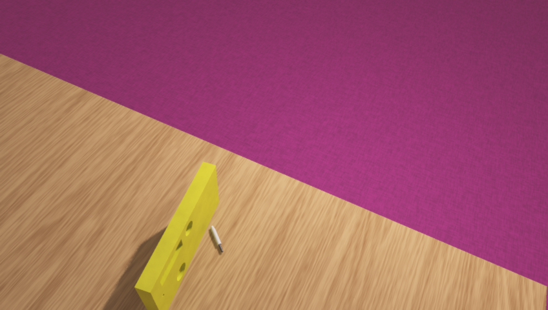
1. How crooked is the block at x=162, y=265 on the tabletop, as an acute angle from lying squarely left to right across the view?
72°
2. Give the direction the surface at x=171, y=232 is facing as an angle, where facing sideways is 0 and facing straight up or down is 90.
90°
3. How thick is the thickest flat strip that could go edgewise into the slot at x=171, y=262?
1.9 cm
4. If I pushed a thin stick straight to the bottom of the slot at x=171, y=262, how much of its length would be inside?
0.5 cm
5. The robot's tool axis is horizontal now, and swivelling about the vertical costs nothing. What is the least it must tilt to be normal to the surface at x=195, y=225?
0°
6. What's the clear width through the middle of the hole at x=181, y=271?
2.8 cm
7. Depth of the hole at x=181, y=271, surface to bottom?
0.5 cm
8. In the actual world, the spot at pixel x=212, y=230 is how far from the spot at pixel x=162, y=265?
15.6 cm
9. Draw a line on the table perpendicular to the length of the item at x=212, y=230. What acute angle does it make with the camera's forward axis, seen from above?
65°
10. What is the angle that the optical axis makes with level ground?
51°
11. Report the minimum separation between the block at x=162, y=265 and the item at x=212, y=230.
0.6 cm
